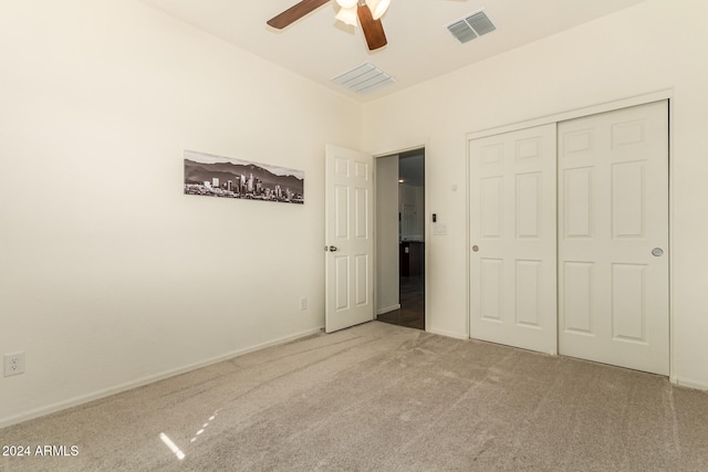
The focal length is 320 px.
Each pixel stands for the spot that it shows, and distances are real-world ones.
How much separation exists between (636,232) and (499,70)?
1889 millimetres

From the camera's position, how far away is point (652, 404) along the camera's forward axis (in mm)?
2049

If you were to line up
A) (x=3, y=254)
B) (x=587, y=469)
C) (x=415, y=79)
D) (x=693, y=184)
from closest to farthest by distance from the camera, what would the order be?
(x=587, y=469) → (x=3, y=254) → (x=693, y=184) → (x=415, y=79)

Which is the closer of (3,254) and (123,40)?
(3,254)

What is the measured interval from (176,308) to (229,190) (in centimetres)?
109

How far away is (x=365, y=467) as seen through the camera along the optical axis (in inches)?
60.1

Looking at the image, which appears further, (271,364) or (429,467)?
(271,364)

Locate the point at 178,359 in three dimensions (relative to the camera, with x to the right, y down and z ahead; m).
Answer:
(-1.42, 1.00, 2.61)

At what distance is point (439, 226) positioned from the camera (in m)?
3.57

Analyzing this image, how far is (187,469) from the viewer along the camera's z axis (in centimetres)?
152

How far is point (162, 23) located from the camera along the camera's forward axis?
2.53m

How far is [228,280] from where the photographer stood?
2.92 m

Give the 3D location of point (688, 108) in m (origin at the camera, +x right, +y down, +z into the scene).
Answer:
(2.39, -0.91, 2.31)

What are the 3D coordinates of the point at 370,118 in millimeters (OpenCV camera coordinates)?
(211, -1543, 4254)

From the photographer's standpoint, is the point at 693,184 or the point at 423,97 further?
the point at 423,97

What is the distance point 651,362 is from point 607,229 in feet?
3.46

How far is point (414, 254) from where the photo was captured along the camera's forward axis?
8.01 metres

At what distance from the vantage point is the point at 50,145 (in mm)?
2047

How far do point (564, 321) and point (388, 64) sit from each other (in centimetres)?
297

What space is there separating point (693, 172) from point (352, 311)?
10.5ft

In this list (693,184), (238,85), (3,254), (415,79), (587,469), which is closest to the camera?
(587,469)

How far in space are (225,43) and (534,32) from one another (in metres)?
2.74

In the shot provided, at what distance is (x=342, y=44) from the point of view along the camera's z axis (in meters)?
2.96
